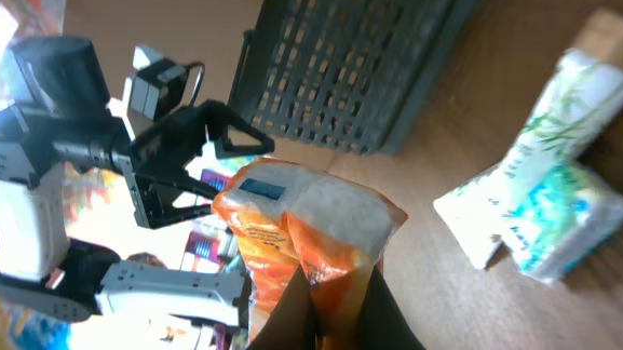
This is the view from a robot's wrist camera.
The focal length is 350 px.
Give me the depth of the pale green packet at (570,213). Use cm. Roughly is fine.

21 centimetres or so.

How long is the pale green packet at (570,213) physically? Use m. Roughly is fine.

Approximately 0.07 metres.

